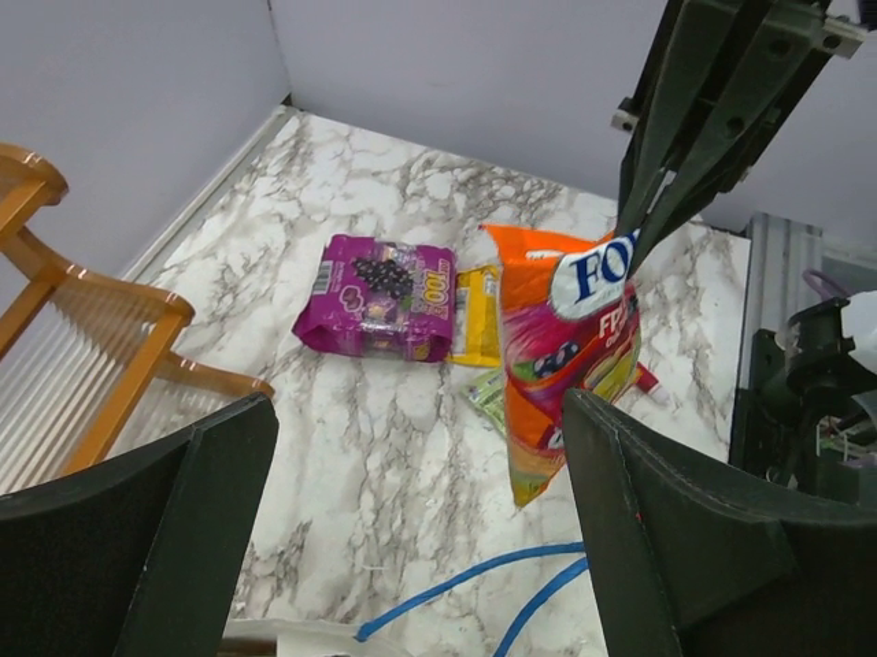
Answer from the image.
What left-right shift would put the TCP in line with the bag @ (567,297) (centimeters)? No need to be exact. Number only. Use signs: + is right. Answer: +6
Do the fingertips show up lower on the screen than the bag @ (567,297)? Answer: yes
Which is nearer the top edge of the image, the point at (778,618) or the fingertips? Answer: the fingertips
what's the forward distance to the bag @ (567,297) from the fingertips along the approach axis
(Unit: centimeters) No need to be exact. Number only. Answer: 8
